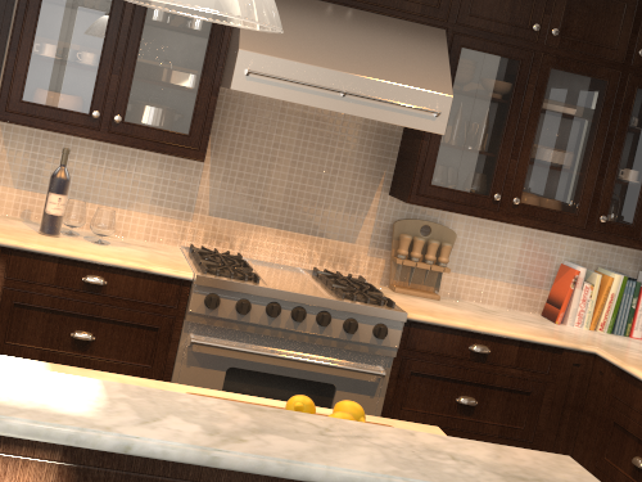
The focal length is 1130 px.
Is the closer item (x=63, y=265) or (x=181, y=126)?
(x=63, y=265)

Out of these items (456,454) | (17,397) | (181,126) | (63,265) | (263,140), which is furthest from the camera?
(263,140)

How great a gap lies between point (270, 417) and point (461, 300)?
11.3 ft

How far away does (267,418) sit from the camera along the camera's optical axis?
217 centimetres

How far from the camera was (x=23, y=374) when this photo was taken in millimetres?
2085

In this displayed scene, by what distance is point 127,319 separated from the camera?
4.60m

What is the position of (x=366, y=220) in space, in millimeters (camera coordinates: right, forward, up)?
(214, 5382, 99)

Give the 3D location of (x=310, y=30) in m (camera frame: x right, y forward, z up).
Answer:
(-0.05, 4.72, 0.89)

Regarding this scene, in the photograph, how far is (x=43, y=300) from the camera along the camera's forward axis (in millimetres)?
4515

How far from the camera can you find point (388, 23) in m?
4.91

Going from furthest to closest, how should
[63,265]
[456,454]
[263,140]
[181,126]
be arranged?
1. [263,140]
2. [181,126]
3. [63,265]
4. [456,454]

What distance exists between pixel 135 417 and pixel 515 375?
3245 mm

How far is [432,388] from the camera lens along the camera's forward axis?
4.95m

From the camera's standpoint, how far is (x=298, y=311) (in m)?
4.66

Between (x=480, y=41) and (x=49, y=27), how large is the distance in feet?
6.20

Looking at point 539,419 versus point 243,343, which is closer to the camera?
point 243,343

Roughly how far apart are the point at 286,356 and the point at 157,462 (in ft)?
9.19

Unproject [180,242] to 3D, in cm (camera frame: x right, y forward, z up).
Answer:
(-65, 521, -1)

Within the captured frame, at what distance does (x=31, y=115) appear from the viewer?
468 centimetres

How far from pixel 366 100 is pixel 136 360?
1.42 metres

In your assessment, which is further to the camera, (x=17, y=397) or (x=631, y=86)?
(x=631, y=86)

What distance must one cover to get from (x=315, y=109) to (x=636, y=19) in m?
1.52

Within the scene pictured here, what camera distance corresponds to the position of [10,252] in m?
4.46
